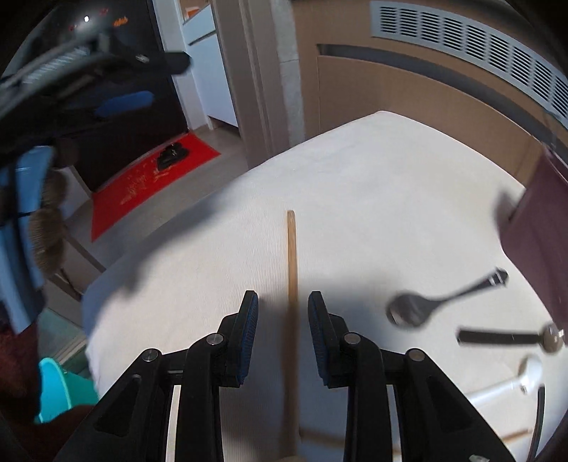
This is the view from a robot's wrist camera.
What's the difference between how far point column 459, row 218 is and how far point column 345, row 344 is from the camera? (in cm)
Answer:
8.6
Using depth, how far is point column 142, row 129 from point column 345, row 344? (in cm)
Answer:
189.8
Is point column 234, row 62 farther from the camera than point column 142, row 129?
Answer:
nope
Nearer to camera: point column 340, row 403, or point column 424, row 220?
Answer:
point column 340, row 403
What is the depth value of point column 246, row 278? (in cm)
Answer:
15.3
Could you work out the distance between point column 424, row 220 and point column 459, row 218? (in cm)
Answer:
4.6
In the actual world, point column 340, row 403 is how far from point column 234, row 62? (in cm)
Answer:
61.0
